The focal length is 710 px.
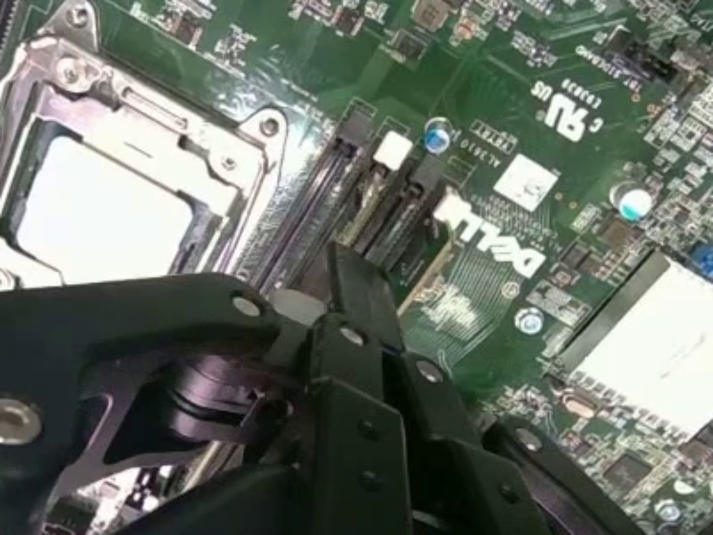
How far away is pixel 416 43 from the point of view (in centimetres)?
18.1

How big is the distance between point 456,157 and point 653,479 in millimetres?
128

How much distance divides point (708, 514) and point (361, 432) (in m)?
0.194

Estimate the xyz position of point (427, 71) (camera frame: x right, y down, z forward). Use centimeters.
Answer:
(1.7, -4.9, 18.3)

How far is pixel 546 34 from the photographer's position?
0.588 ft

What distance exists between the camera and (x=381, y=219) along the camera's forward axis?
0.195m

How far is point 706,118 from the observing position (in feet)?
0.613

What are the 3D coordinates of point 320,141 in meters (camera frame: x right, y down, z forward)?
(-0.010, -0.033, 0.191)

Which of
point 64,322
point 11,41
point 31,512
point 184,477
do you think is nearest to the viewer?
point 31,512

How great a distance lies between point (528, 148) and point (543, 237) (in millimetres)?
26

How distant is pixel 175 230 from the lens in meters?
0.196

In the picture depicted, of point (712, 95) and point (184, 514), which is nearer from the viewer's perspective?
point (184, 514)

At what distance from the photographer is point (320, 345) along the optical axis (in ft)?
0.400

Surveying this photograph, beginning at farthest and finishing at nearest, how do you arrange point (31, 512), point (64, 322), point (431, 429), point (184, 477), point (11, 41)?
point (184, 477), point (11, 41), point (431, 429), point (64, 322), point (31, 512)

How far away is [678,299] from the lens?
0.198 meters

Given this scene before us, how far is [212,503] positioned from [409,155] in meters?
0.120

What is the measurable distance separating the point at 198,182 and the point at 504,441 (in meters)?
0.110

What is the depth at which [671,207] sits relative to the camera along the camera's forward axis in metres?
0.196

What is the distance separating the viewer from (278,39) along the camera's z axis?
7.12 inches

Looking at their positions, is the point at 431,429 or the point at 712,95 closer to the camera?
the point at 431,429

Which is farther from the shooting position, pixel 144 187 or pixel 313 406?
pixel 144 187

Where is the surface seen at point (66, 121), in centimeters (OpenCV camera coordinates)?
(-7.7, -3.9, 18.4)
